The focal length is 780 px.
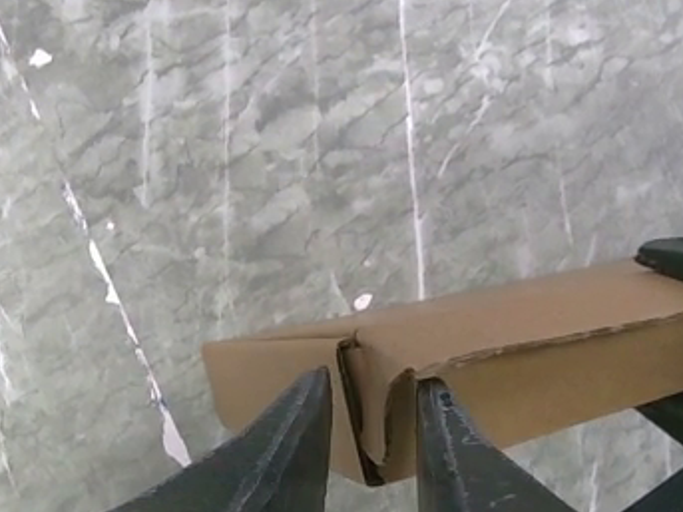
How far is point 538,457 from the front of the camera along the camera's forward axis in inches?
12.73

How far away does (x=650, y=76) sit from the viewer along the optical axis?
0.380 m

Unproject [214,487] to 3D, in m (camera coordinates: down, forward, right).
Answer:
(0.027, 0.090, -0.015)

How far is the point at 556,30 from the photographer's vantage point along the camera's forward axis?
0.362 m

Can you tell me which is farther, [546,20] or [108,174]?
[546,20]

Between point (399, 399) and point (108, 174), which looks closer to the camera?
point (399, 399)

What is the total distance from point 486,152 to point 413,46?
0.054 metres

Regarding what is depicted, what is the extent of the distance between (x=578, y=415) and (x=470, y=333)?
3.8cm

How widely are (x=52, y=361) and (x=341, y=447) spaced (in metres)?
0.134

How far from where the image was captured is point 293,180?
11.94 inches

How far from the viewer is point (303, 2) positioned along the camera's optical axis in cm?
31.7

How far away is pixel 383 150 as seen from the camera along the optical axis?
319 mm

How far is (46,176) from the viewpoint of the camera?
0.272 metres

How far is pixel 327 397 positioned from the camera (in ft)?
0.438

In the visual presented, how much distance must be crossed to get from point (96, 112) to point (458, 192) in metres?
0.145

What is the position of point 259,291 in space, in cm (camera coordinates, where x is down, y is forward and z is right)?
(1.3, 29.1, -3.0)

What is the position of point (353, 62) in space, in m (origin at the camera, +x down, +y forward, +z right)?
(-0.078, 0.321, 0.005)

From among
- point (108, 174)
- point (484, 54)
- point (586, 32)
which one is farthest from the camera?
point (586, 32)

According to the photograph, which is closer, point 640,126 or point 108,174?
point 108,174

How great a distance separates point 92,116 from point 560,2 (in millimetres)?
219

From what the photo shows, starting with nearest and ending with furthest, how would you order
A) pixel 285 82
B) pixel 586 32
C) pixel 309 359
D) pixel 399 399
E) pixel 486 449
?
pixel 486 449 → pixel 399 399 → pixel 309 359 → pixel 285 82 → pixel 586 32

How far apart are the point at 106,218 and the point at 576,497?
223 millimetres

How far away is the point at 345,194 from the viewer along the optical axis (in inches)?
12.21
